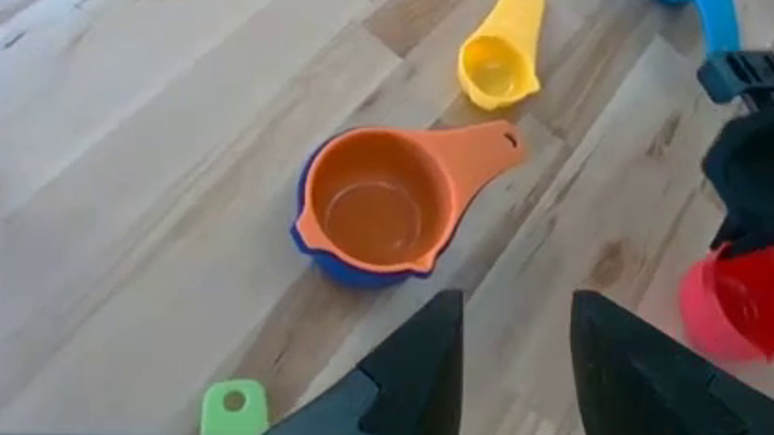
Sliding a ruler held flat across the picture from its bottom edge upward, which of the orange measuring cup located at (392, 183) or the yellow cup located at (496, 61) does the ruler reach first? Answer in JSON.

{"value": "the orange measuring cup"}

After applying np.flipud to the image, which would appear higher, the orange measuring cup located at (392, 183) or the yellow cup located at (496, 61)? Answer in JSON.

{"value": "the orange measuring cup"}

